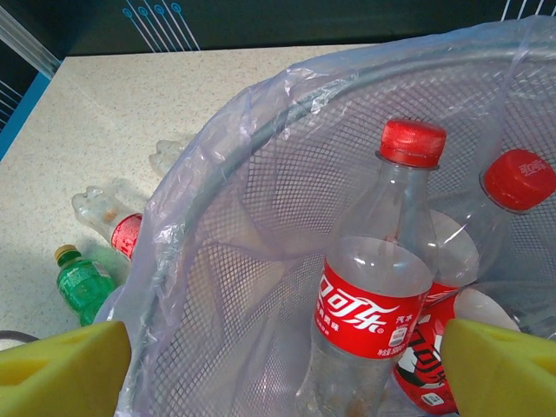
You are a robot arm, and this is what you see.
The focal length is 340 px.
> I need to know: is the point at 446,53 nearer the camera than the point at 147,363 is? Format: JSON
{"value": false}
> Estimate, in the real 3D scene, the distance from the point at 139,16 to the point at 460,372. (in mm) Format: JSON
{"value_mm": 732}
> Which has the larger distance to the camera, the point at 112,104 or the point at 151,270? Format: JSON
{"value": "point at 112,104"}
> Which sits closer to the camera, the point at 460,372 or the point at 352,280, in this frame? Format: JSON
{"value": "point at 460,372"}
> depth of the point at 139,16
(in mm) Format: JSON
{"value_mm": 618}
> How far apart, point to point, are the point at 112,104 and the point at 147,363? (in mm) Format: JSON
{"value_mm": 652}
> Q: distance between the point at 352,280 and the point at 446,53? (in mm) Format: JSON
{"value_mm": 119}
